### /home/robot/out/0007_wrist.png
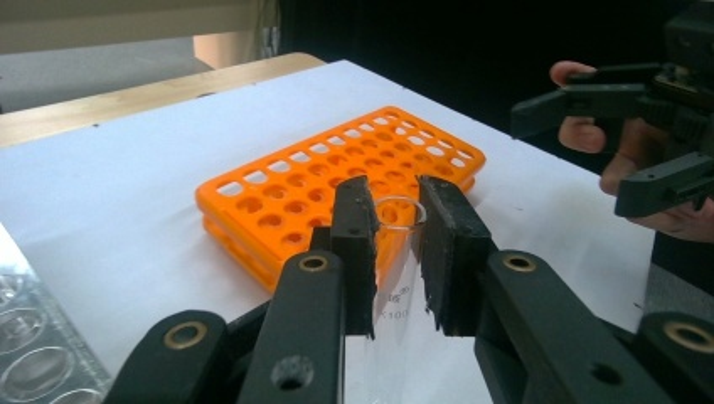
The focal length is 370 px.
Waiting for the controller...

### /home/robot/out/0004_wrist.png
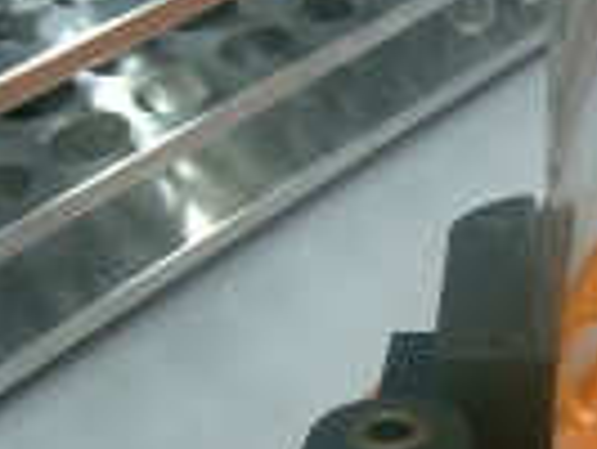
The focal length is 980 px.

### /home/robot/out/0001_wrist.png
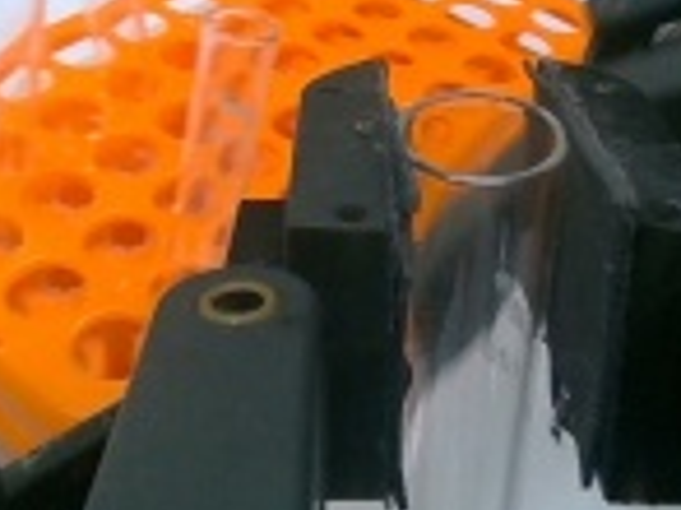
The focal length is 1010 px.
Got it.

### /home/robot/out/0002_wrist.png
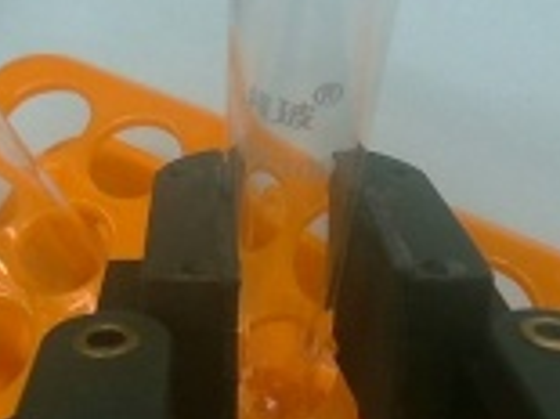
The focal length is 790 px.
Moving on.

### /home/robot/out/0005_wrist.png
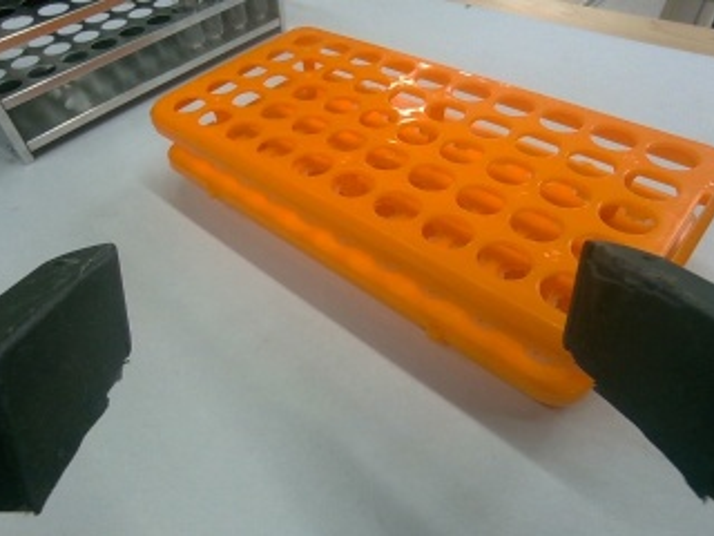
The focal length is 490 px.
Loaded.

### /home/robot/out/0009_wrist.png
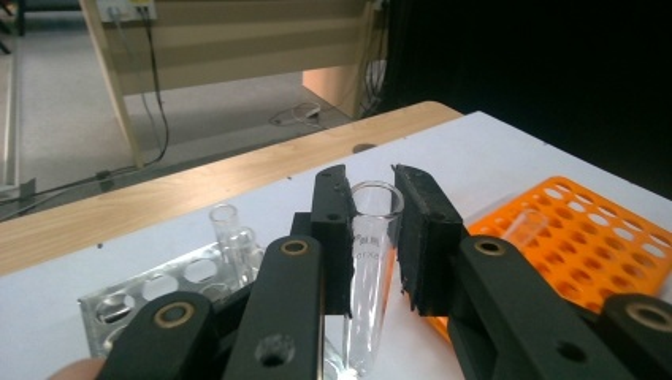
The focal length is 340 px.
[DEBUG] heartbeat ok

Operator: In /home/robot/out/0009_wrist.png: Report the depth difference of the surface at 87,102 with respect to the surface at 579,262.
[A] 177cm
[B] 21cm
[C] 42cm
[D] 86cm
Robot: [A] 177cm
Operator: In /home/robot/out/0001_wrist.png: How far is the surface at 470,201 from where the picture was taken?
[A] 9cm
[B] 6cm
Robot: [A] 9cm
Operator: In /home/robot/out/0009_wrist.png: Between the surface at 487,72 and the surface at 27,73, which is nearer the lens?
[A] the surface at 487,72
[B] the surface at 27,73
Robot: [A] the surface at 487,72
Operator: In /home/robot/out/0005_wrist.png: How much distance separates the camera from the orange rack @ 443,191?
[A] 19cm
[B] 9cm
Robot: [A] 19cm
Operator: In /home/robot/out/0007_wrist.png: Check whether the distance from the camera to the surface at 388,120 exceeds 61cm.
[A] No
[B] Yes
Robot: [A] No
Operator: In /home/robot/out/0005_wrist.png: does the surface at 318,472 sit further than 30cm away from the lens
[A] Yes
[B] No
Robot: [B] No
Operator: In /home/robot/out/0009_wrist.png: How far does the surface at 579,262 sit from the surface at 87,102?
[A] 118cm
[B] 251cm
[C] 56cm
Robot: [B] 251cm
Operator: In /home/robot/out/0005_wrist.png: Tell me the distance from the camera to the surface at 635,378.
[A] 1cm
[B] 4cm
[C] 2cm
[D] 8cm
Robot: [D] 8cm
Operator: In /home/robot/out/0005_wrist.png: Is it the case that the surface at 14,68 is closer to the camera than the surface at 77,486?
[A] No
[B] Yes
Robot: [A] No
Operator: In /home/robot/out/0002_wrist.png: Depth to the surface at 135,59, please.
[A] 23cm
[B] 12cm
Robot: [A] 23cm
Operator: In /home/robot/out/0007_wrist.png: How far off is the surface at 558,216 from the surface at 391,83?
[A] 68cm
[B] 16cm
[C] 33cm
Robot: [C] 33cm
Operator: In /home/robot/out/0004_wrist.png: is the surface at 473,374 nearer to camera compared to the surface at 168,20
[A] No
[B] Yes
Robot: [B] Yes
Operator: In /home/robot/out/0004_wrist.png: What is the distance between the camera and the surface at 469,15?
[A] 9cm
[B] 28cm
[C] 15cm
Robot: [B] 28cm
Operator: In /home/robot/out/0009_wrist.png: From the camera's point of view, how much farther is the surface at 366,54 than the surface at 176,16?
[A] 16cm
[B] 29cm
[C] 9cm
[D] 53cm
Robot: [D] 53cm
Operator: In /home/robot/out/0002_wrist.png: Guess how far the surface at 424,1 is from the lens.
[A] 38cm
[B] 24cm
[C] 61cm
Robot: [B] 24cm
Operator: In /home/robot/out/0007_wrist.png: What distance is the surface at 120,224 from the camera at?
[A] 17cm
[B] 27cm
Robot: [B] 27cm
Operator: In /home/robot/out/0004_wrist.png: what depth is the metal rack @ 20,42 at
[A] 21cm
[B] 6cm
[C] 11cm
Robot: [A] 21cm
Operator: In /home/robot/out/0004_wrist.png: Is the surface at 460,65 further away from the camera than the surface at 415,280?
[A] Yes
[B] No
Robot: [A] Yes
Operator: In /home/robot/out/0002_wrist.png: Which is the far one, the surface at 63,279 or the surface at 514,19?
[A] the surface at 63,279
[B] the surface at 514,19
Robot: [B] the surface at 514,19
